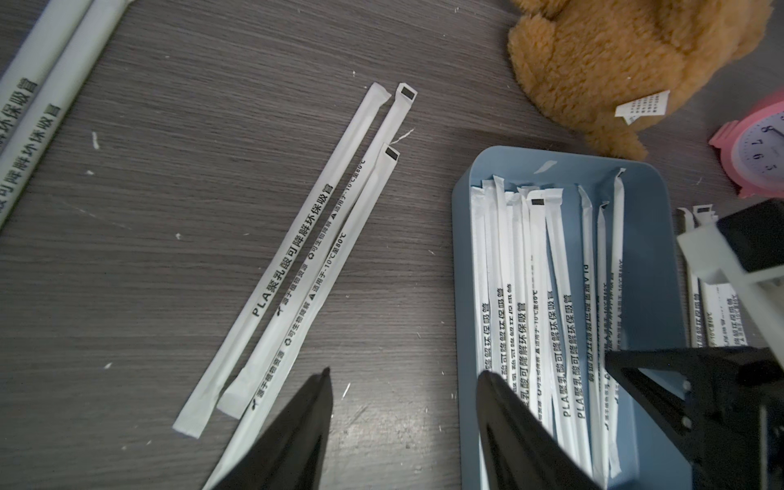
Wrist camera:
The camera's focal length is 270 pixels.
pre-approach end effector alignment for the storage box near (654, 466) ... Right by 20 cm, down by 16 cm.
the storage box depth ... 22 cm.
